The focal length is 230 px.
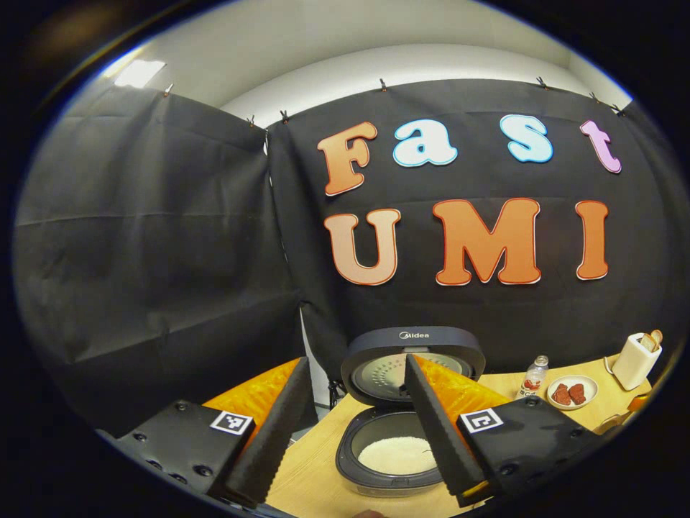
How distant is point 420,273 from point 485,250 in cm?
23.8

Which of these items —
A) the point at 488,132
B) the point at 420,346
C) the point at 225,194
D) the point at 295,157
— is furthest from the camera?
the point at 295,157

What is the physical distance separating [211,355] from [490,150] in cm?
119.0

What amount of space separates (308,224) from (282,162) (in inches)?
17.06

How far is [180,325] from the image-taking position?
0.533 meters

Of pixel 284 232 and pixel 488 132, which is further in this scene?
pixel 284 232

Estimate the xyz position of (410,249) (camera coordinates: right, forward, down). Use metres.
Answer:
(0.224, 0.761, -0.038)

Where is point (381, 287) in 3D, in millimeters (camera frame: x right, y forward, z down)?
(137, 856, 122)

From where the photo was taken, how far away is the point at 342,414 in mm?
519

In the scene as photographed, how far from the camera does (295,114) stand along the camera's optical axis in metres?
1.064

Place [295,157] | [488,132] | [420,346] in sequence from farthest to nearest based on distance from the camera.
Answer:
1. [295,157]
2. [488,132]
3. [420,346]

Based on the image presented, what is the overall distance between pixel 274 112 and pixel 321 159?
657mm

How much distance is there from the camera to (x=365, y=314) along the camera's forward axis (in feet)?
3.003

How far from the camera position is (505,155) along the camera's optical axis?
532mm

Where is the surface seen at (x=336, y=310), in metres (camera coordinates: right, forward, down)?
(-0.041, 1.076, 0.280)

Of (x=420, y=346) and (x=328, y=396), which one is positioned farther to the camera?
(x=328, y=396)

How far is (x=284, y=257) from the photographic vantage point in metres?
1.087

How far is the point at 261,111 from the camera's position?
117.2 centimetres

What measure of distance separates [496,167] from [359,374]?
748mm

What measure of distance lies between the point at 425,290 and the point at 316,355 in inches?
28.13

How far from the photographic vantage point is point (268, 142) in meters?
1.130

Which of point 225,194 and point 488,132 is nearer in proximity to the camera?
point 488,132

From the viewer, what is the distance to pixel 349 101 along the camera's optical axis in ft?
2.802
